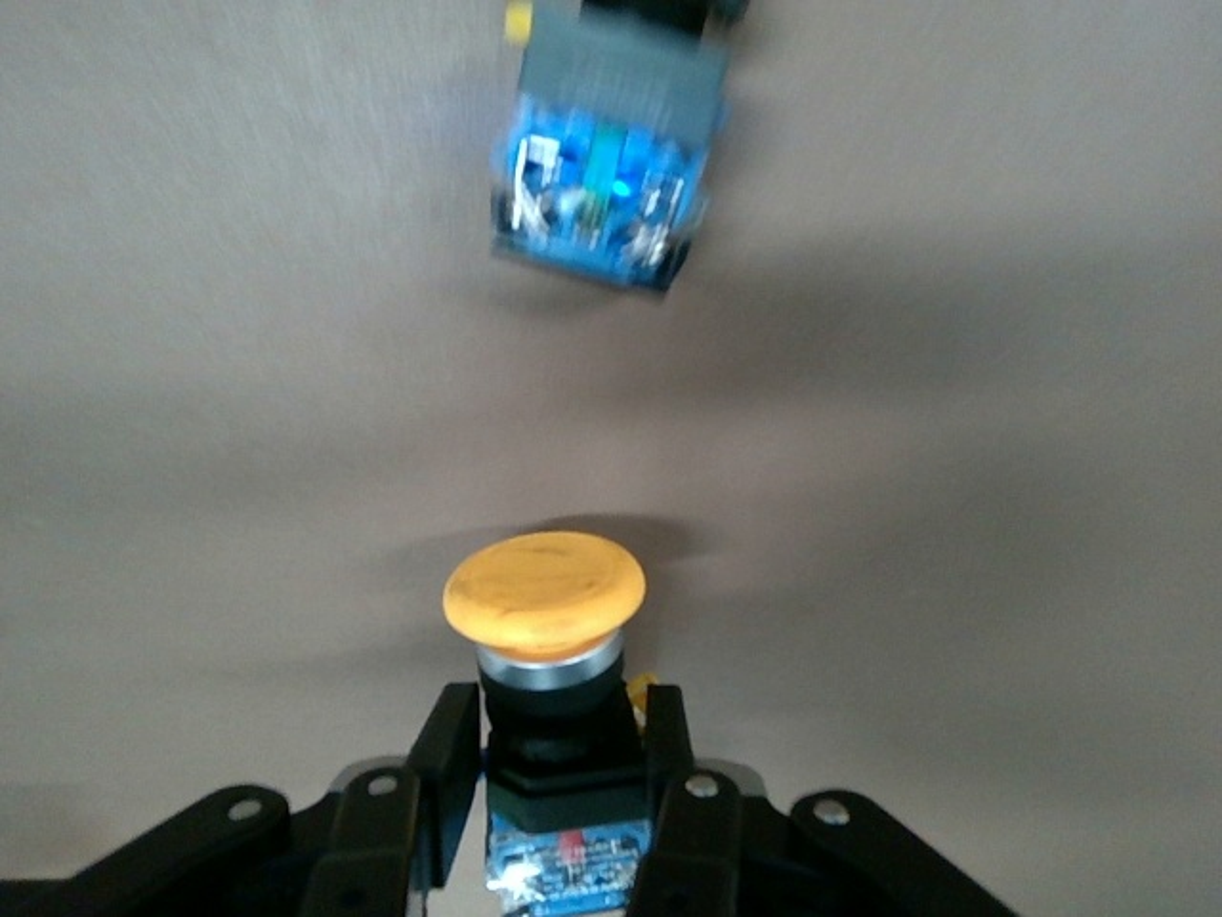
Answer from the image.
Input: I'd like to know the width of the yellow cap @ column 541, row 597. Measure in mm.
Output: roughly 39 mm
